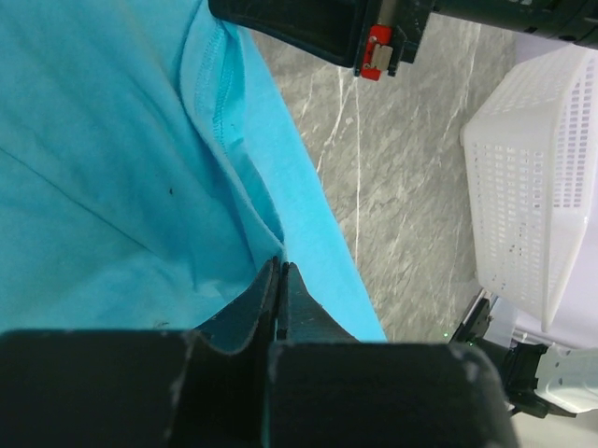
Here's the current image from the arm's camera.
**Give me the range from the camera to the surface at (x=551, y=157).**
13.6 inches

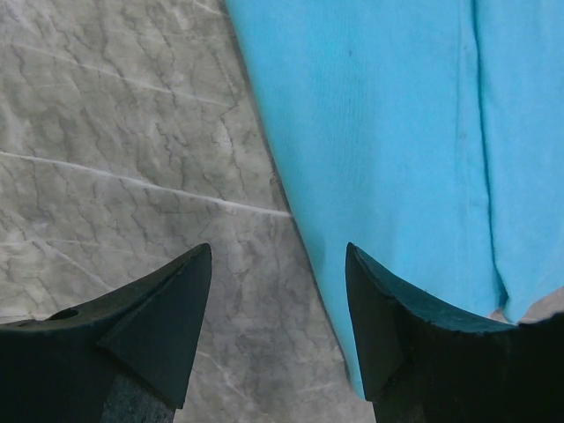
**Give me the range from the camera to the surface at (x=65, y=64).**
4.8 inches

